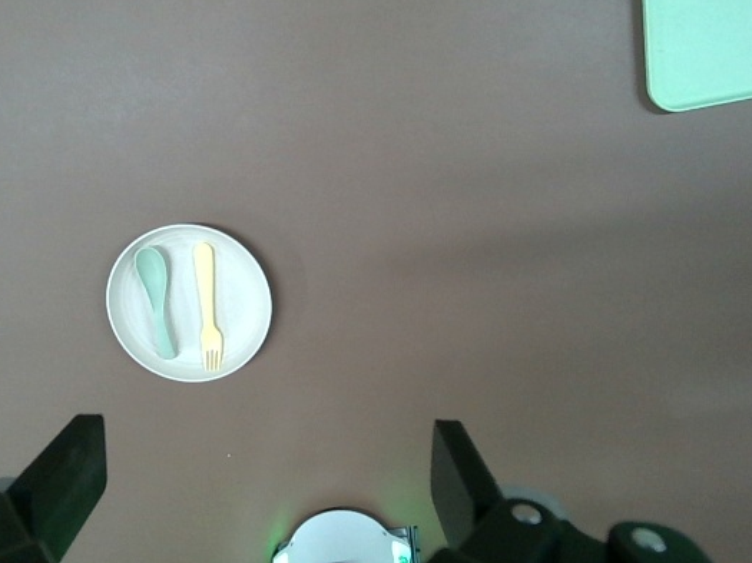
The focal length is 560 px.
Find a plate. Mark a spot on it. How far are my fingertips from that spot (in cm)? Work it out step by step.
Where the fingertips would meet: pixel (270, 451), depth ≈ 16.4 cm
Plate: pixel (189, 304), depth ≈ 68.4 cm
Forward = object depth - fingertip depth = 68.4 - 16.4 = 52.0 cm
Right of the fingertips ≈ -13.2 cm
Down from the fingertips ≈ 1.6 cm
Straight-line distance = sqrt(forward^2 + right^2 + down^2) = sqrt(52.0^2 + (-13.2)^2 + 1.6^2) = 53.7 cm
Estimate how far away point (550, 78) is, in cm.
62.1
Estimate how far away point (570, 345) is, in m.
0.69
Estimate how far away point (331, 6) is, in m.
0.61
